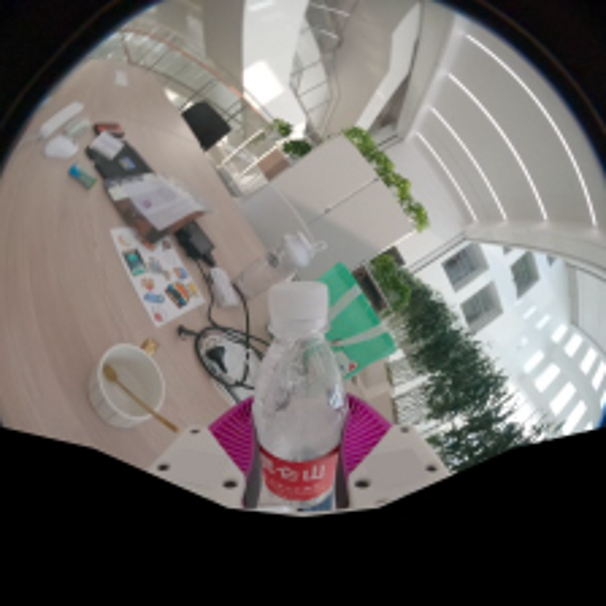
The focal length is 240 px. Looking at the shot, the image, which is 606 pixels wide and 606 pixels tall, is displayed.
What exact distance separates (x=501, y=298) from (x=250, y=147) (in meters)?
7.08

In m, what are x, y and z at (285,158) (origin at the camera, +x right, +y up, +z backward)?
(-0.254, 1.908, -2.724)

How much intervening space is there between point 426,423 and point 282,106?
5.91 meters

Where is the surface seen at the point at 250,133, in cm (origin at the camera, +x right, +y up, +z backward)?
(-111.1, 343.6, -383.9)

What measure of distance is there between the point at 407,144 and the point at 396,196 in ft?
18.37

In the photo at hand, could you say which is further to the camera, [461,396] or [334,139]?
[334,139]

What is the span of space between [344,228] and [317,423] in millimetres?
2875

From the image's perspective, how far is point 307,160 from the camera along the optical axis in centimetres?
257.5

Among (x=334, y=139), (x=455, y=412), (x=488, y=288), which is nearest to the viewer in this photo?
(x=455, y=412)

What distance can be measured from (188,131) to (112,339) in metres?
1.14

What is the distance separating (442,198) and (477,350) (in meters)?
5.87

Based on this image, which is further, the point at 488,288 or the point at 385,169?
the point at 488,288

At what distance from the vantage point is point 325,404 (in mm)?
101

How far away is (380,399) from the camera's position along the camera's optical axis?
3.04 meters

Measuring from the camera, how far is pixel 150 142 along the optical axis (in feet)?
1.66

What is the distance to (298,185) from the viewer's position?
268.0 cm

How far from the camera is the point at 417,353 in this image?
353.7 cm

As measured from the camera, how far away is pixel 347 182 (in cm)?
259.5

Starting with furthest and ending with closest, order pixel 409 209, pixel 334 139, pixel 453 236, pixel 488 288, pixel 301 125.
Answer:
pixel 453 236 > pixel 488 288 > pixel 301 125 > pixel 409 209 > pixel 334 139

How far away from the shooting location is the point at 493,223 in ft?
17.20

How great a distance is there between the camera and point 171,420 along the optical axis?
0.26m

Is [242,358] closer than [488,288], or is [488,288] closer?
[242,358]

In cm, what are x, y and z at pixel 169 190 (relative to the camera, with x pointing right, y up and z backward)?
(-33.2, 27.2, -46.2)
